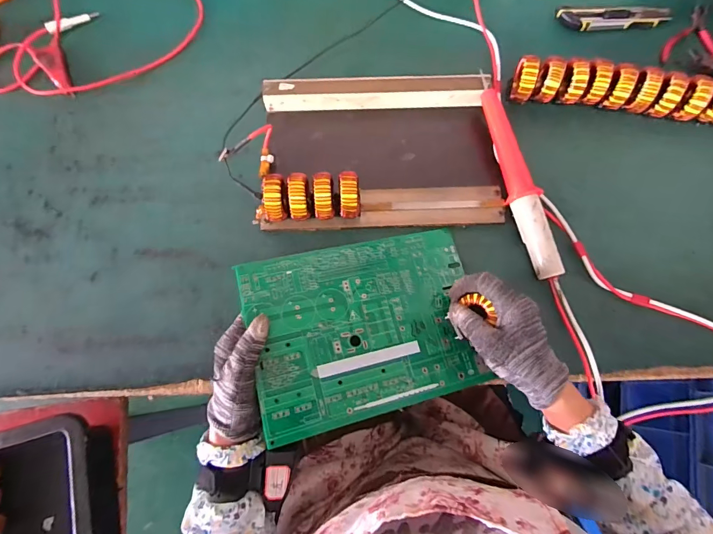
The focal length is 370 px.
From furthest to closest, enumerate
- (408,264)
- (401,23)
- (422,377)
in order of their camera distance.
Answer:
1. (401,23)
2. (408,264)
3. (422,377)

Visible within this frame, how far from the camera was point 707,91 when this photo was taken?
46.1 cm

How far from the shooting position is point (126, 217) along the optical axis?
463mm

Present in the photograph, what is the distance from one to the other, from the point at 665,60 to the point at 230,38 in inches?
24.63

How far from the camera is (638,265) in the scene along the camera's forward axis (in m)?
0.48

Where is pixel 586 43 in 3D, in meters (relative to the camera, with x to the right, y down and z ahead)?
(0.330, -0.321, 0.534)

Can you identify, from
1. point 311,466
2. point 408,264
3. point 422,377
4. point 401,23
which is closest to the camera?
point 422,377

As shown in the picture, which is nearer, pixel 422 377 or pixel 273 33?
pixel 422 377

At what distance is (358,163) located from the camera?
1.587 ft

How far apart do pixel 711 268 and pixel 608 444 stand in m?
0.30

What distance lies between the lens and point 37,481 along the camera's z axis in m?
0.44

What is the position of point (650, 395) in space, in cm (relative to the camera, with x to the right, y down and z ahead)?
(56.7, 24.7, 71.8)

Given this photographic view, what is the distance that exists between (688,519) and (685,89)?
47.6 centimetres

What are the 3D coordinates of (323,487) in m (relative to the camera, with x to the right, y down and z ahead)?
(-0.041, 0.277, 0.467)

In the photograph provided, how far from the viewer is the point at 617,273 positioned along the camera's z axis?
0.47 meters

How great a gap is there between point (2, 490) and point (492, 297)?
571 millimetres

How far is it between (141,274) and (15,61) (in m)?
0.36

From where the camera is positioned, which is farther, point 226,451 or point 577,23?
point 577,23

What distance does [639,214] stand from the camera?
492 mm

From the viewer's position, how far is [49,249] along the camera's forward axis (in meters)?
0.45

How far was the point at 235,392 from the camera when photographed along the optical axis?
0.34m

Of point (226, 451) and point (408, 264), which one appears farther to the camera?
point (408, 264)

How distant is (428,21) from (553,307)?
43.2cm
